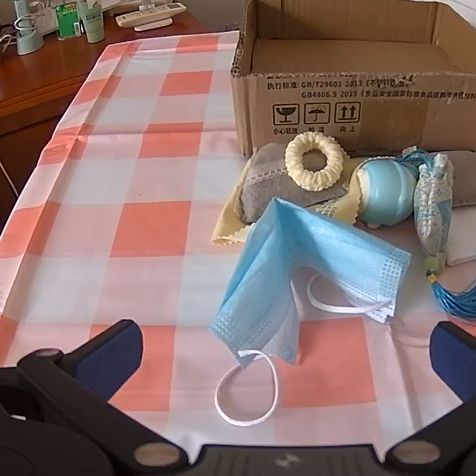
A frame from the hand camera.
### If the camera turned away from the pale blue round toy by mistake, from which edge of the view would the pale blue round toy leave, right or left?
right

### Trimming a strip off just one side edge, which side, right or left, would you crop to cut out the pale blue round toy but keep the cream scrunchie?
right

